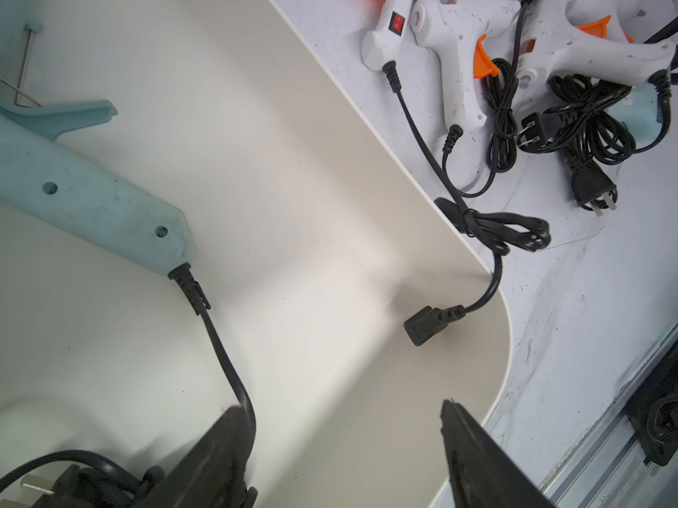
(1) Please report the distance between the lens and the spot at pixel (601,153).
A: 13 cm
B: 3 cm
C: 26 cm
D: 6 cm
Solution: C
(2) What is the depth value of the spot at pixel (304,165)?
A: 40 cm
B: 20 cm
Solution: B
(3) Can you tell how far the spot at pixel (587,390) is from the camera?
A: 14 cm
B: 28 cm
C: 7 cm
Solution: B
